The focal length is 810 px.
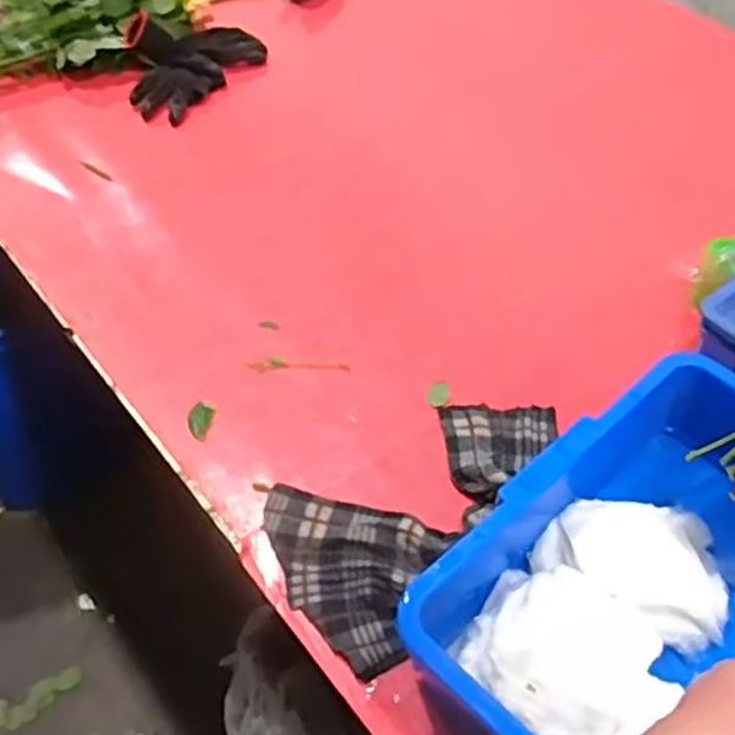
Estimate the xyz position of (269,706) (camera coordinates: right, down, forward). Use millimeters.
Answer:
(-109, 388, 930)

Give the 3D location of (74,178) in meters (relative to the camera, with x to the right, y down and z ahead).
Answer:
(-0.409, -0.266, 1.187)

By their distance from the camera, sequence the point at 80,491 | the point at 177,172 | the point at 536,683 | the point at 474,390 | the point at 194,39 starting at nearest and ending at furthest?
the point at 536,683 → the point at 474,390 → the point at 177,172 → the point at 194,39 → the point at 80,491

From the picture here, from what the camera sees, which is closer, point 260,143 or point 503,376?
point 503,376

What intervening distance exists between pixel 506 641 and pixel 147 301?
62.3 cm

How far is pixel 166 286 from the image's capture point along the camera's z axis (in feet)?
3.411

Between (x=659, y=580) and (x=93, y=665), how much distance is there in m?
1.178

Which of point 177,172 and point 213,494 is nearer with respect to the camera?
point 213,494

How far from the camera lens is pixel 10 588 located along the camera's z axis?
1605 mm

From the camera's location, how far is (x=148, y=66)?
52.51 inches

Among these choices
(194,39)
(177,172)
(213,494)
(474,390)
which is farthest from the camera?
(194,39)

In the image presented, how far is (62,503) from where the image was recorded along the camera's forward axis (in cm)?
167.0

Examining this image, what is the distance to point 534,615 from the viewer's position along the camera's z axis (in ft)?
2.038

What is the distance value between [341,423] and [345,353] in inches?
4.14

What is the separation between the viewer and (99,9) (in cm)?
135.1

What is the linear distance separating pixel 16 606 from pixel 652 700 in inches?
52.87

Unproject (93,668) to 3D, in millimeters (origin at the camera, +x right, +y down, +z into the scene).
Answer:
(-491, 548, 1511)

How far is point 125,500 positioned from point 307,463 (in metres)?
0.938

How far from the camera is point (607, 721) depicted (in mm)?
569

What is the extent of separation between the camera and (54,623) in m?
1.567

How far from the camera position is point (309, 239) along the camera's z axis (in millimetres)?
1128

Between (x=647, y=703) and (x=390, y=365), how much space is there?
18.65 inches

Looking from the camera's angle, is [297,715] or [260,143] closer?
[297,715]
